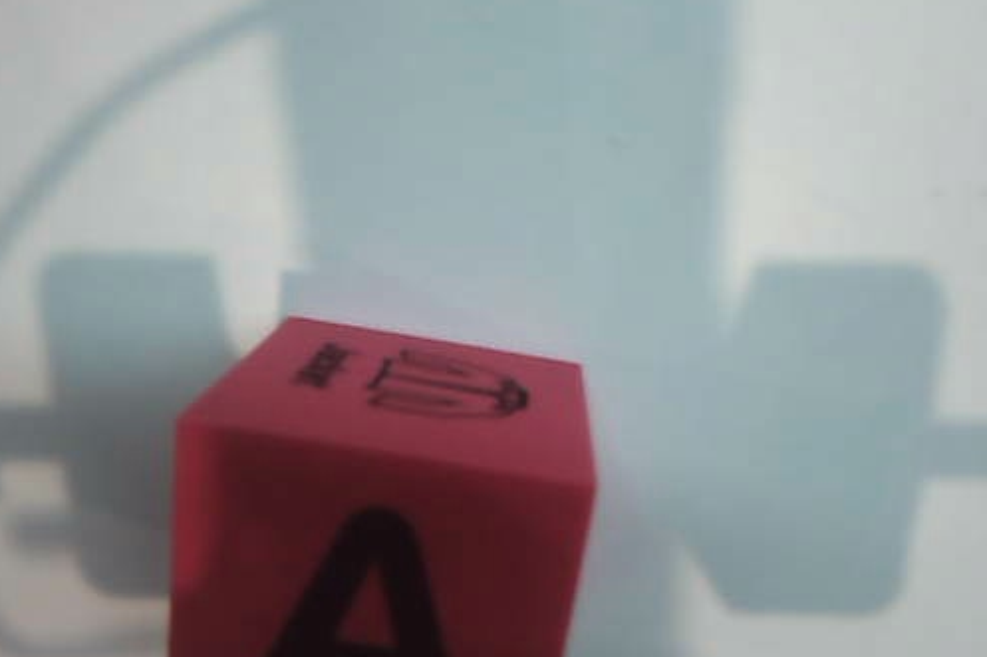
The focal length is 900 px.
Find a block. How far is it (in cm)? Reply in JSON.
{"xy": [382, 491], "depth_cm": 10.9}
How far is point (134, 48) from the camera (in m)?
0.144
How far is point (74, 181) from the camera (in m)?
0.151
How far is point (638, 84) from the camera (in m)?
0.142
